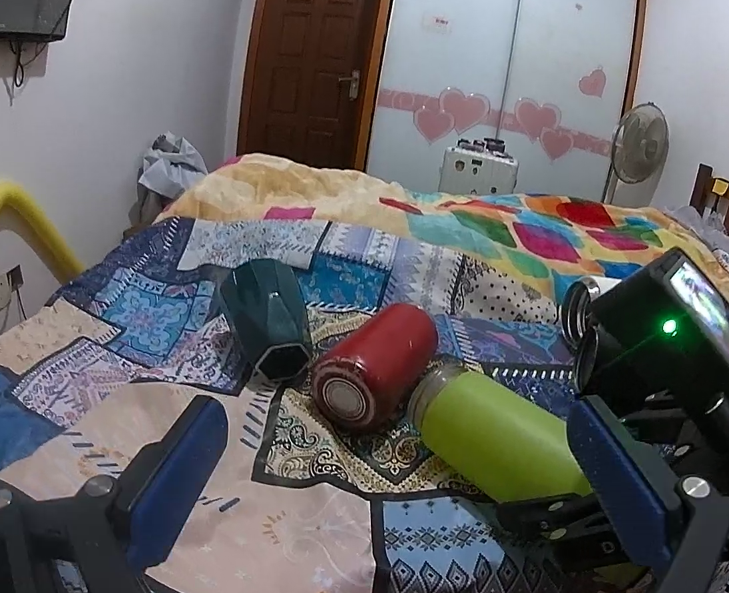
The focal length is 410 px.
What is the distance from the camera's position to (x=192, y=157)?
5.564 ft

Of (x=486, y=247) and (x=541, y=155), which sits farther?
(x=541, y=155)

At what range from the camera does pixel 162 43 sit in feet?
4.925

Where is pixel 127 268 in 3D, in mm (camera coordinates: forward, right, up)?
(625, -412, 44)

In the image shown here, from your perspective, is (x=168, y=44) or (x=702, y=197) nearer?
(x=702, y=197)

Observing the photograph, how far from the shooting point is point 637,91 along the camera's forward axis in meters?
1.821

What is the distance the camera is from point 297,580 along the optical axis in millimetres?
160

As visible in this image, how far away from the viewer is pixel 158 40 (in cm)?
146.6

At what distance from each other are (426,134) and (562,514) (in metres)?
2.216

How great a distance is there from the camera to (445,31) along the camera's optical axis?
1.854m

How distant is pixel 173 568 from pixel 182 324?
0.458 m

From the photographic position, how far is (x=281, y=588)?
15.6cm

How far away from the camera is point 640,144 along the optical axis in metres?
1.534

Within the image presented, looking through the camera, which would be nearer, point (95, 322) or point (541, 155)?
point (95, 322)

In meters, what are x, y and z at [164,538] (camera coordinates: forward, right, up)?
(0.072, -0.046, -0.054)

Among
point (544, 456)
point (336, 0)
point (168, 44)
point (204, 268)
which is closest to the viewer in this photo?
point (544, 456)

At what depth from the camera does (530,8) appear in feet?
5.677

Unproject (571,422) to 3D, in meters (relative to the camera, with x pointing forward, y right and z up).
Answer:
(0.105, 0.060, -0.038)

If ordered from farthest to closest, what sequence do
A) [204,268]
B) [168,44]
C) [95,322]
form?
[168,44], [204,268], [95,322]

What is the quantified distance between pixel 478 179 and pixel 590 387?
1.682 m

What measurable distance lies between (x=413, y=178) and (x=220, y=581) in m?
2.244

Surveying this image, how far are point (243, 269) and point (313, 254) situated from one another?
0.968ft

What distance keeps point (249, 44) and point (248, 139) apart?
2.311 ft
